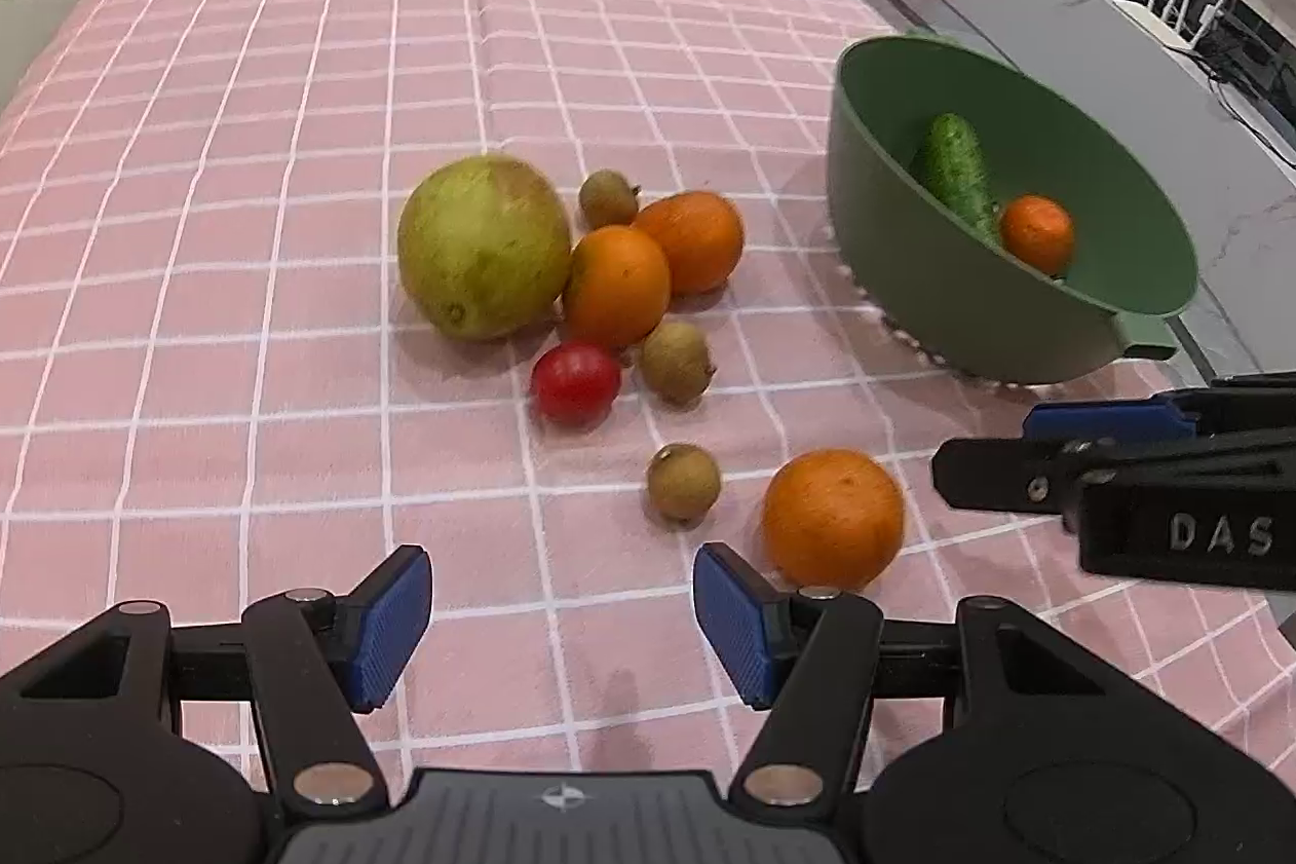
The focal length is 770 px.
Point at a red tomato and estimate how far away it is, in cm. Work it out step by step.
Location: (575, 384)
Edge pixels: (555, 425), (593, 345)
Apparent size = √((593 - 555)² + (425 - 345)²) = 89 px
True size ≈ 3.0 cm
Depth = focal length × true size / apparent size = 770 × 3.0 / 89 = 26.0 cm
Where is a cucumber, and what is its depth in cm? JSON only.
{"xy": [950, 175], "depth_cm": 33.3}
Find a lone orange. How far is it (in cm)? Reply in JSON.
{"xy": [834, 519], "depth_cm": 21.5}
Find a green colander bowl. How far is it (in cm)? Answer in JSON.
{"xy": [885, 268], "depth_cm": 28.5}
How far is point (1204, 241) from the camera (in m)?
1.09
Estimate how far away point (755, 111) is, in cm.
41.4
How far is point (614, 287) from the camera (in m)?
0.27
